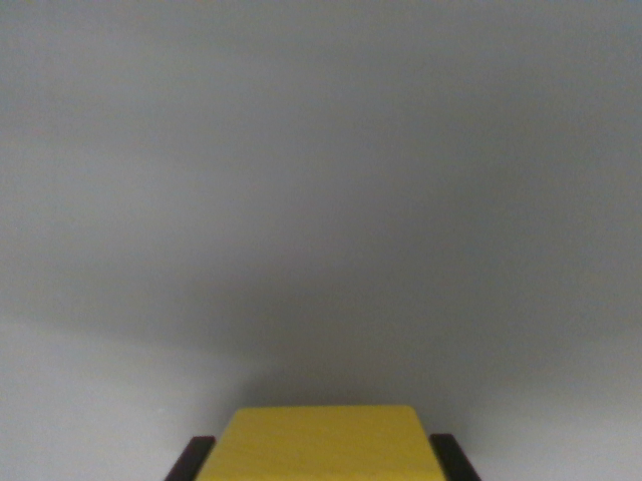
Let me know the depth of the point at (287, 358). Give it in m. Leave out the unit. 0.152
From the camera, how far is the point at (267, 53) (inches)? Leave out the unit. 5.9
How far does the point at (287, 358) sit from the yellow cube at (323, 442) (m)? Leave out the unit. 0.029
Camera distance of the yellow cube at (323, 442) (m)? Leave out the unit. 0.128
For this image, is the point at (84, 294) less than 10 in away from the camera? yes
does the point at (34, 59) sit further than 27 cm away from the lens no
